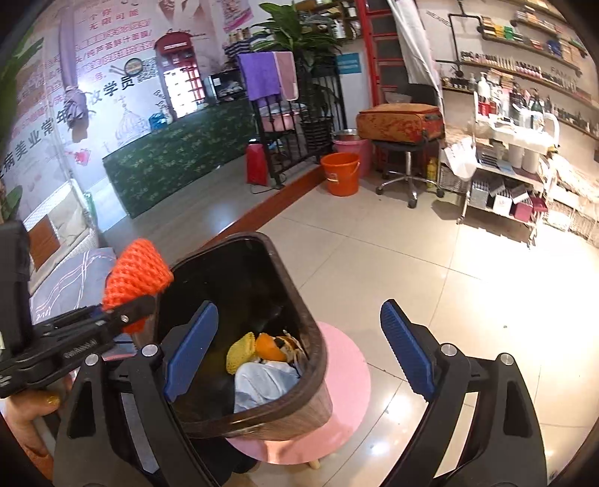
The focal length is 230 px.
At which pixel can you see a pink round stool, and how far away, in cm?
(344,390), 40.4 cm

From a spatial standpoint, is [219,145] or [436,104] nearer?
[436,104]

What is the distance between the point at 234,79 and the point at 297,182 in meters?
1.943

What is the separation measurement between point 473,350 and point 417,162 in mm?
1401

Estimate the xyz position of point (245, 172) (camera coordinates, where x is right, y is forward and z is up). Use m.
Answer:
(-0.533, 2.092, 0.670)

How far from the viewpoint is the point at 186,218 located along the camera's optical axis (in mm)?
1579

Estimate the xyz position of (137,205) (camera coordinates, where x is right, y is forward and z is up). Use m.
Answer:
(-1.690, 1.925, 0.383)

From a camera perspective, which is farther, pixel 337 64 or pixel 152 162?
pixel 152 162

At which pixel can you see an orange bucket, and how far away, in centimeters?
(341, 174), 152.7 centimeters

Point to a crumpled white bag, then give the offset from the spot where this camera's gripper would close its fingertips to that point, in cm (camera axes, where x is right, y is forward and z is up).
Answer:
[262,382], offset (-5.9, 16.8, -17.3)

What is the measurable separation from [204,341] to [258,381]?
0.256 m

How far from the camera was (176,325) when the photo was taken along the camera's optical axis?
31.5cm

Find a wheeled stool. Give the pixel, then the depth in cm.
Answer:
(408, 150), 116.8 cm

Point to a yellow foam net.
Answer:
(240, 352)

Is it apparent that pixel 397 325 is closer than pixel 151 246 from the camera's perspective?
Yes

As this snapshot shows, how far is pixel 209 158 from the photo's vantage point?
2374 millimetres

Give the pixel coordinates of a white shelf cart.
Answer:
[505, 169]

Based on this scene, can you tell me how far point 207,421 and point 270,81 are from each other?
162.0 cm

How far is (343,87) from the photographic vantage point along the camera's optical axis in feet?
5.873

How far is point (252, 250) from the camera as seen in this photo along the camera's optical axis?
38.0 cm

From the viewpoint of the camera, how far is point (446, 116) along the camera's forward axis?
1.336m

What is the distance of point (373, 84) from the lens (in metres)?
1.447

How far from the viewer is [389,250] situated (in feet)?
3.686
